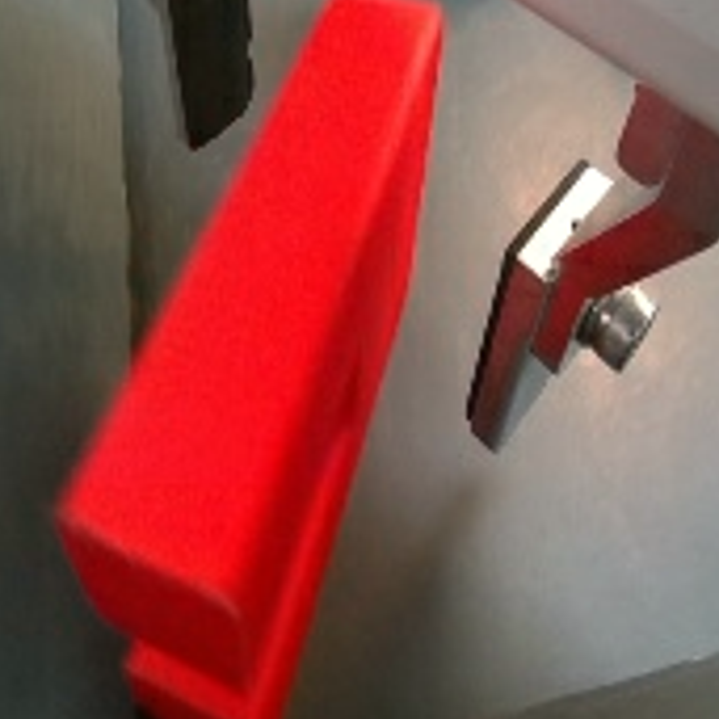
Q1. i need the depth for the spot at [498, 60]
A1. Approximately 239 mm

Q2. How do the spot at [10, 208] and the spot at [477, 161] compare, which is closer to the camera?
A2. The spot at [10, 208]

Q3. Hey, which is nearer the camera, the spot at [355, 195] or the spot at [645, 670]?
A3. The spot at [355, 195]

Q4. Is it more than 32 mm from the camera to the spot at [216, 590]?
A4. Yes

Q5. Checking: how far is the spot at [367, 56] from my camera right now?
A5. Approximately 124 mm

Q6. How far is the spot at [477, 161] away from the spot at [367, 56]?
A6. Approximately 95 mm

